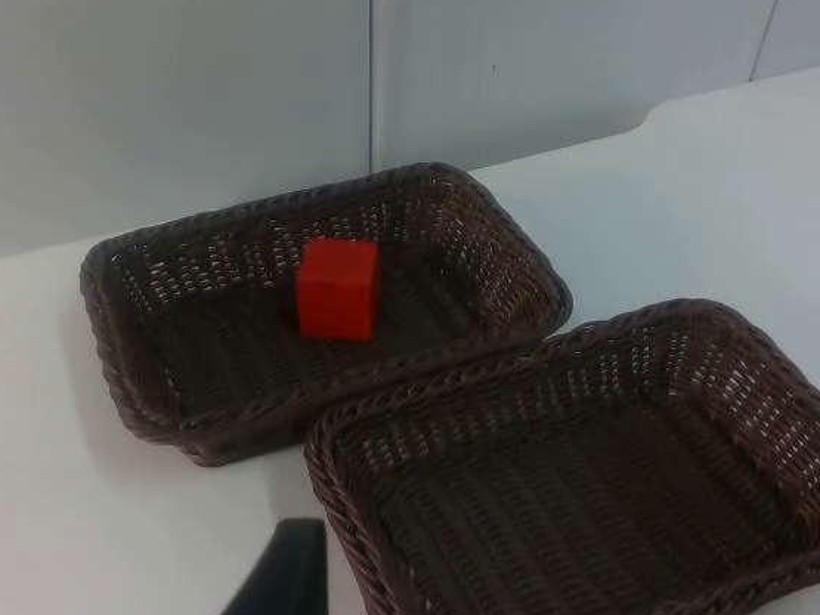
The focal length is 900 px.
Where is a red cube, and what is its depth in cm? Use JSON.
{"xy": [339, 290], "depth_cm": 57.9}
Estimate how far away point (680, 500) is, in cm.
53.3
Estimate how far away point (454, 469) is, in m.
0.547
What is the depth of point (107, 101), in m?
0.642
